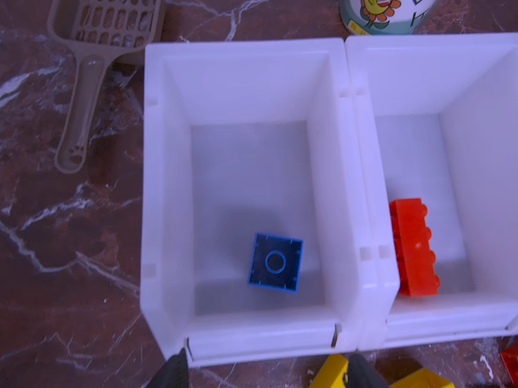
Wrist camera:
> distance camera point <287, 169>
About 234 millimetres
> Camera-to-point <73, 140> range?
About 224 millimetres
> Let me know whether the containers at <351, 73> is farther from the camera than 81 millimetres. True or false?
True
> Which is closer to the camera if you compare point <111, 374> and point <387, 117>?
Point <111, 374>
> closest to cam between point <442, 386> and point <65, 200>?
Point <442, 386>
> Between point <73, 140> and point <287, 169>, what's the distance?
About 170 millimetres
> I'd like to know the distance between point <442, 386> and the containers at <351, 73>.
About 197 millimetres
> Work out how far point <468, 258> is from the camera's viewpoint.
About 219 millimetres
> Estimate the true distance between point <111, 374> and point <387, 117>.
About 292 millimetres
